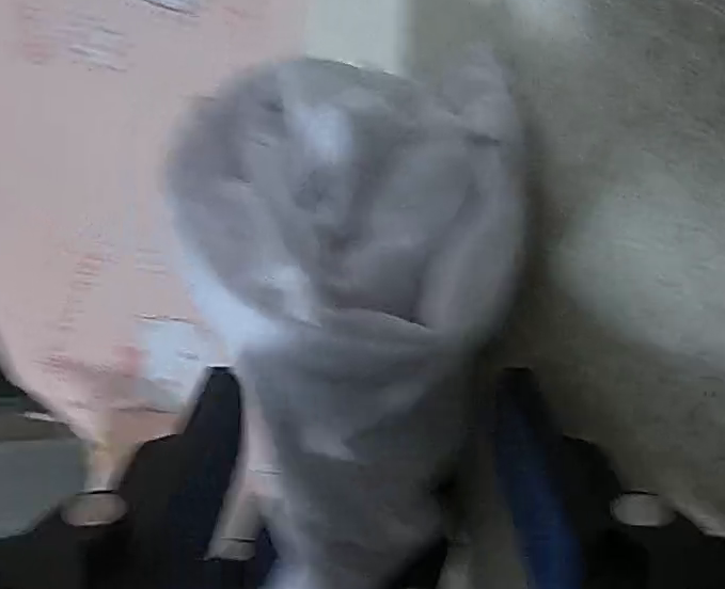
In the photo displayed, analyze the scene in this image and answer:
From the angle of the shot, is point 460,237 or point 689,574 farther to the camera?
point 460,237

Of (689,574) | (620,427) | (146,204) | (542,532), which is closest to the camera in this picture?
(689,574)

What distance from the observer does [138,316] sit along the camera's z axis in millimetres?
768

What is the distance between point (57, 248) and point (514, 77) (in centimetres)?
69.4

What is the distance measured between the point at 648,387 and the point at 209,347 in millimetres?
700

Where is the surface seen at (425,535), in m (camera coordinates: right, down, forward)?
(0.016, 0.063, 0.164)

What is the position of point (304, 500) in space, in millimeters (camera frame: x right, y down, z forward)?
(-13, 46, 140)

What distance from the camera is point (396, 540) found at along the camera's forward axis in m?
0.157

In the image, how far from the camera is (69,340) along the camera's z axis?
810 mm

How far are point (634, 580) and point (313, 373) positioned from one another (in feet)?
0.222

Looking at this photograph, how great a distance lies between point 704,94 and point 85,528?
105 millimetres

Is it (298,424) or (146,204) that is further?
(146,204)

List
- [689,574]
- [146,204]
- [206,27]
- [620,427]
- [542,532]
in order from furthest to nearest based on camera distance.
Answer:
[146,204] → [206,27] → [620,427] → [542,532] → [689,574]

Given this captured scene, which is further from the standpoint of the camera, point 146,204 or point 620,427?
point 146,204

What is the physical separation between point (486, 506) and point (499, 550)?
0.044 ft

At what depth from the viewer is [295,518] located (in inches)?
5.61

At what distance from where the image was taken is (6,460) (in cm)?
195.7

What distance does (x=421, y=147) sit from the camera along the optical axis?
0.434 ft

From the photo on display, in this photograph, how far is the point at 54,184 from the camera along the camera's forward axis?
0.644m

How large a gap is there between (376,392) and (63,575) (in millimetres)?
71

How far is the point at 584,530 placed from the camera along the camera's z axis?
83 mm

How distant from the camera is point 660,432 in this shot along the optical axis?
0.341ft

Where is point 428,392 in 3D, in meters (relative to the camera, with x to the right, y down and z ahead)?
(0.013, 0.020, 0.134)
